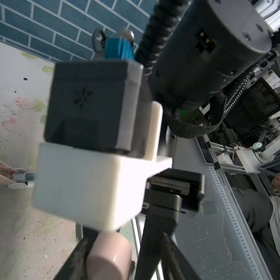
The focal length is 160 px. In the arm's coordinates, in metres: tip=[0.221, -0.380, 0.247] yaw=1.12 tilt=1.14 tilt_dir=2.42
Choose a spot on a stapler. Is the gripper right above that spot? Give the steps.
Stapler: pixel (110, 256)
Spot straight below the gripper: (123, 243)
Error right in the picture ≈ -0.014 m
Error up in the picture ≈ -0.007 m
Picture right, in the arm's axes = (cos(yaw), sin(yaw)) = (cos(1.12), sin(1.12)) = (0.436, 0.900)
Picture up, in the arm's axes = (-sin(yaw), cos(yaw)) = (-0.900, 0.436)
Move = error right * picture right + error up * picture up = -0.014 * (0.436, 0.900) + (-0.007) * (-0.900, 0.436) = (0.000, -0.016) m
New position = tip + move = (0.221, -0.380) + (0.000, -0.016) = (0.221, -0.396) m
Distance to move = sqrt(0.000^2 + (-0.016)^2) = 0.016 m
Lined up (within 0.02 m)? 0.016 < 0.02, so yes
